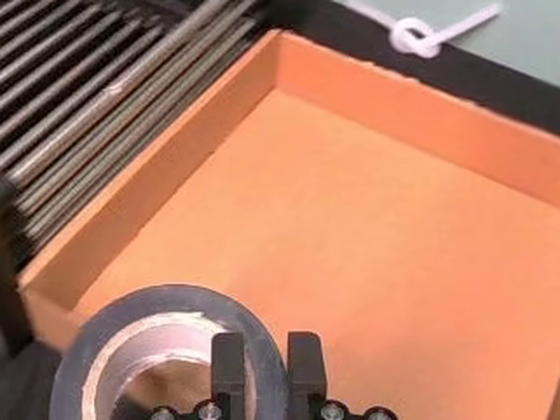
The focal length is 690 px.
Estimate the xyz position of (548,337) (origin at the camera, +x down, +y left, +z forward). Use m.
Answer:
(0.053, -0.113, 0.303)

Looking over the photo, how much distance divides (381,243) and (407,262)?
0.050ft

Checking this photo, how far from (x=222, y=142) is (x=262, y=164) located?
0.084 ft

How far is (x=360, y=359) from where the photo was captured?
0.29 meters

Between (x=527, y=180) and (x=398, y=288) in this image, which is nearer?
(x=398, y=288)

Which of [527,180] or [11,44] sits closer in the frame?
[527,180]

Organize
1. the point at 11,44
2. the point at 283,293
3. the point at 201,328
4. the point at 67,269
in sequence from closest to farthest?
the point at 201,328
the point at 67,269
the point at 283,293
the point at 11,44

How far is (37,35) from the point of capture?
1.334 ft

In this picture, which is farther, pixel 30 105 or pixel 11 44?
pixel 11 44

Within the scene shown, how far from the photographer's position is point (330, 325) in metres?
0.30

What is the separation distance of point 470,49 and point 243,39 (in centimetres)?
15.5

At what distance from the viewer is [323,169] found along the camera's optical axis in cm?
35.9

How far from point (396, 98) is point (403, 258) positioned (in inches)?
3.47

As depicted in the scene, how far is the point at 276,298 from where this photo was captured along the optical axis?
30.7 centimetres

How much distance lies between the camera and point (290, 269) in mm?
317

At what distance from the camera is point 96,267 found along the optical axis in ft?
0.99

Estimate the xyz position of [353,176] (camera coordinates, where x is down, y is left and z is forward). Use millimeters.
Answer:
(-18, -37, 358)

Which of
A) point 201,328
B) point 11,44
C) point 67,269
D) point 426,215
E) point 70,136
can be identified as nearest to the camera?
point 201,328

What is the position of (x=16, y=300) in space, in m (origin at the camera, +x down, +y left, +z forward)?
(0.035, 0.101, 0.262)

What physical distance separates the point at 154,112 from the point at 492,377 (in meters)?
0.18

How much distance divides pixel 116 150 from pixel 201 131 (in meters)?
0.06

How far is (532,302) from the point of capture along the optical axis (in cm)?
31.4

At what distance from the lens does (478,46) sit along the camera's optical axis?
430 mm
